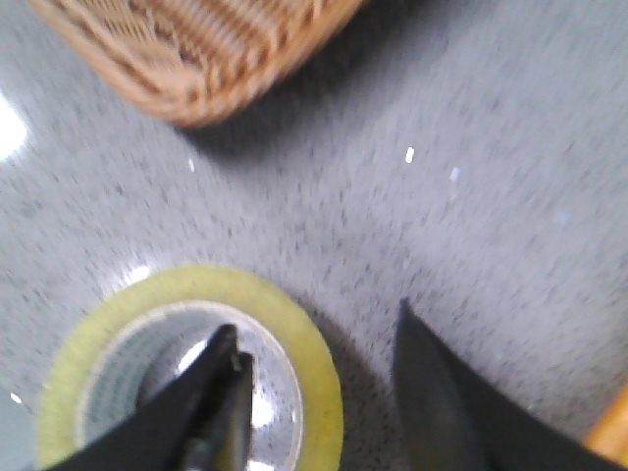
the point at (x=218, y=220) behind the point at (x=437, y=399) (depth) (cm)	16.1
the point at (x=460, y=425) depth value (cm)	7.2
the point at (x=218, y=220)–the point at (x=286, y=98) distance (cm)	7.4
